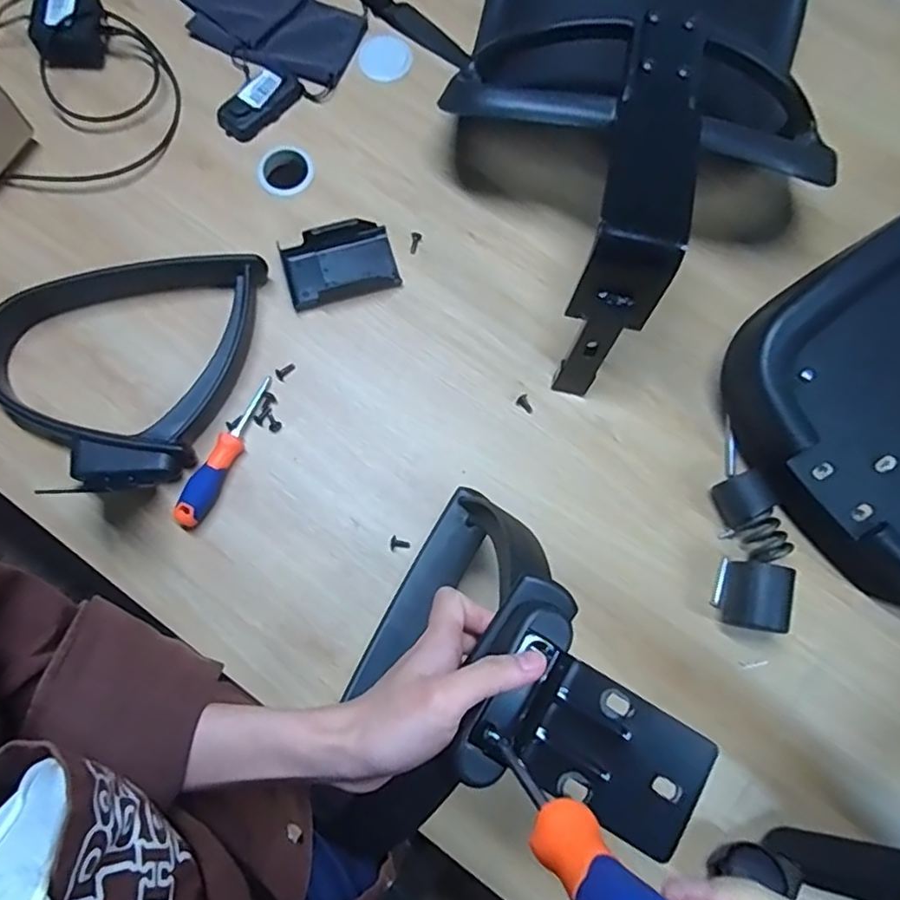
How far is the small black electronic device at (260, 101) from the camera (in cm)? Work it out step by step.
Edge pixels: (227, 135), (292, 76)
Physical size across the line of sight ≈ 10.7 cm
Apparent size = √((292 − 227)² + (135 − 76)²) = 88 px
Focal length ≈ 610 px
Depth = focal length × physical size ÷ apparent size = 610 × 10.7 ÷ 88 = 74.2 cm
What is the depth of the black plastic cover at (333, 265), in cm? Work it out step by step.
Edge pixels: (285, 276), (392, 249)
Physical size across the line of sight ≈ 12.6 cm
Apparent size = √((392 − 285)² + (276 − 249)²) = 110 px
Depth = focal length × physical size ÷ apparent size = 610 × 12.6 ÷ 110 = 69.9 cm
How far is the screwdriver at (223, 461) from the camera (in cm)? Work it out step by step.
Edge pixels: (270, 376), (180, 526)
Physical size across the line of sight ≈ 18.6 cm
Apparent size = √((270 − 180)² + (526 − 376)²) = 175 px
Depth = focal length × physical size ÷ apparent size = 610 × 18.6 ÷ 175 = 64.8 cm
